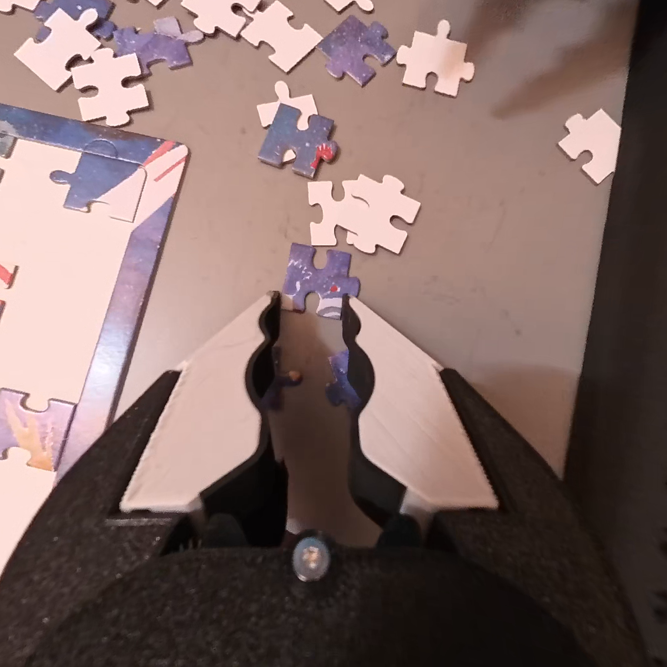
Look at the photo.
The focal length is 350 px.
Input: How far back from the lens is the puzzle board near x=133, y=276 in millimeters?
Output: 149 mm
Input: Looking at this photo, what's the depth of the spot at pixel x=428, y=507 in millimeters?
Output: 64 mm
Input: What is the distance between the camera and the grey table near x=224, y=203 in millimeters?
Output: 159 mm
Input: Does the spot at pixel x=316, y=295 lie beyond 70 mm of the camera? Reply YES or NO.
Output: YES
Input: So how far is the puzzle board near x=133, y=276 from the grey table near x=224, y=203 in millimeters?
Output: 52 mm
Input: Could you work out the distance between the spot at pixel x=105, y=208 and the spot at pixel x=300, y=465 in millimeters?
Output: 143 mm
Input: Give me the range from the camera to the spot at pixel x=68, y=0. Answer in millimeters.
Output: 164 mm
